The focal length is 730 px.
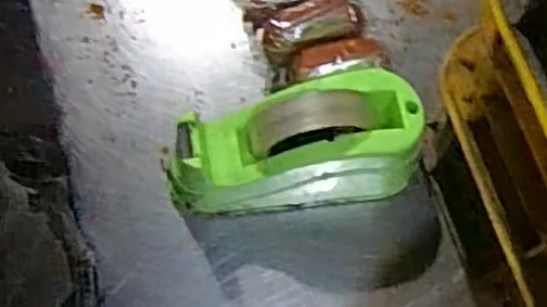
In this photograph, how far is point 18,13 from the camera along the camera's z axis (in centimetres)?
72.9

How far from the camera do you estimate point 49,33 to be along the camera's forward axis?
71.5 centimetres

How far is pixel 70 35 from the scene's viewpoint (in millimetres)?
710

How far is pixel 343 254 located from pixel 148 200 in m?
0.177

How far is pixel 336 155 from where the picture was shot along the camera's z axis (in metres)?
0.535

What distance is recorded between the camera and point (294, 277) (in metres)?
0.614

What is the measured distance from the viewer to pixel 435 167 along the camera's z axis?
2.065ft

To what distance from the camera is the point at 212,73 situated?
678 millimetres

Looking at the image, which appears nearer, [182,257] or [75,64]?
[182,257]

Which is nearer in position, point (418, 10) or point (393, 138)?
point (393, 138)

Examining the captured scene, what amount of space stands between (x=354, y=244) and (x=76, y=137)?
27.0cm

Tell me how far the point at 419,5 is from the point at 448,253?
9.38 inches

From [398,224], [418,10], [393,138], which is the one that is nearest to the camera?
[393,138]

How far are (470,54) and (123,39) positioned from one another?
0.347 metres

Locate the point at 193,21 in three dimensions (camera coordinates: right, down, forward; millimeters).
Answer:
(-76, -127, 696)

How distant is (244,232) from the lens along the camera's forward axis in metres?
0.630

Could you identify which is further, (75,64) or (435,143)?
(75,64)

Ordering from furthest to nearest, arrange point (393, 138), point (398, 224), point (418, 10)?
point (418, 10) > point (398, 224) > point (393, 138)

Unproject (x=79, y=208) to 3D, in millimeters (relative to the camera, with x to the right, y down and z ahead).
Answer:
(-170, 48, 643)

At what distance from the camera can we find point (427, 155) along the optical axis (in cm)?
63.4

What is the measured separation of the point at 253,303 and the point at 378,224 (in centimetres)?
12.5

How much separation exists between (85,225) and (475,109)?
34.7 cm

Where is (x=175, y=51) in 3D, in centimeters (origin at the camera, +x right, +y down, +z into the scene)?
(-9.3, -9.6, 68.9)
